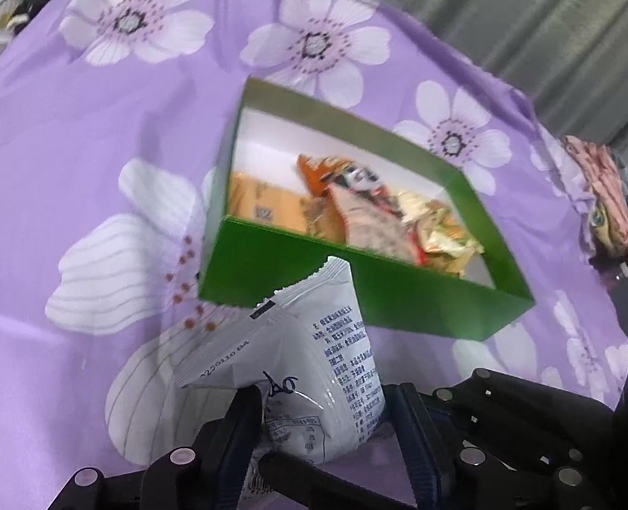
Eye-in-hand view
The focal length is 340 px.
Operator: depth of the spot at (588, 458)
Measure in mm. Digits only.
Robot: 78
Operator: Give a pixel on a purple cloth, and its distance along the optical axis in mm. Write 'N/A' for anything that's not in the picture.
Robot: (54, 146), 204 millimetres
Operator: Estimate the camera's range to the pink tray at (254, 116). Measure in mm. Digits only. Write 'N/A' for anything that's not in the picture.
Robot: N/A
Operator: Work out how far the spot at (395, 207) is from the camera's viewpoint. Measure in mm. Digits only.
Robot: 281
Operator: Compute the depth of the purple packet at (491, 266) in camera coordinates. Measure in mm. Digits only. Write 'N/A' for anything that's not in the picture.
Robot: N/A
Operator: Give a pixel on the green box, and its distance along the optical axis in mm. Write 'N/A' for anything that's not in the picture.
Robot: (405, 300), 219 millimetres
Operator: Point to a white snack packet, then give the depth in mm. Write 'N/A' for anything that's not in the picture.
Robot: (320, 367), 99 millimetres
